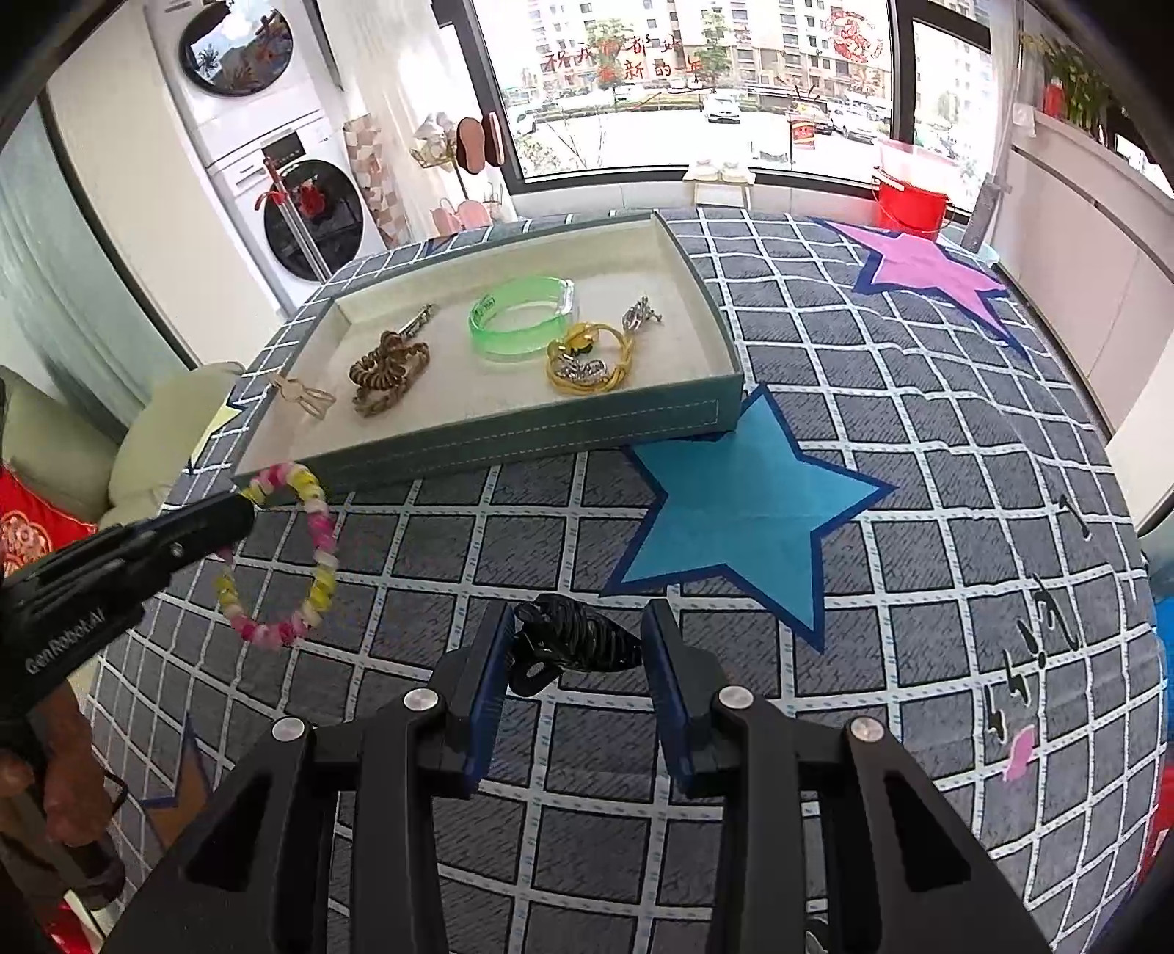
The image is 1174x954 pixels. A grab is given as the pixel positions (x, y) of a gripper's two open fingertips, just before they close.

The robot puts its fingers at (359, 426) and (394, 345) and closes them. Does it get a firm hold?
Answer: Yes

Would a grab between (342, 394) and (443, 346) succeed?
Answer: Yes

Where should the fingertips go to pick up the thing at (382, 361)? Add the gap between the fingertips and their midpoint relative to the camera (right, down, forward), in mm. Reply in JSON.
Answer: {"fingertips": [[355, 420], [423, 338]], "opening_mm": 79, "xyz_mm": [-122, -83, 274]}

